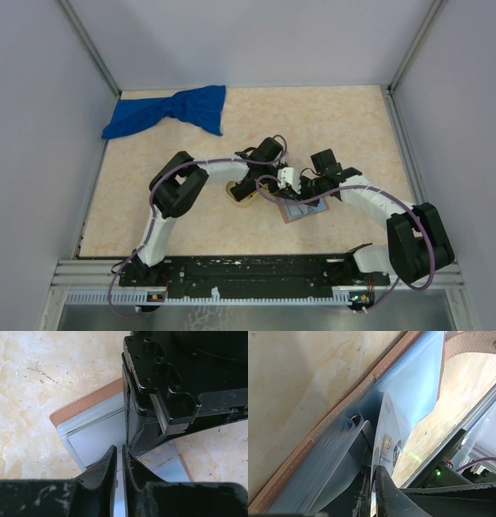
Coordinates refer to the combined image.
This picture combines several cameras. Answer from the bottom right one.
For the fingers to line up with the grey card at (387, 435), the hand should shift 1 cm right.
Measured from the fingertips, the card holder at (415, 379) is 6 cm away.
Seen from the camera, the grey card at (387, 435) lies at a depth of 15 cm.
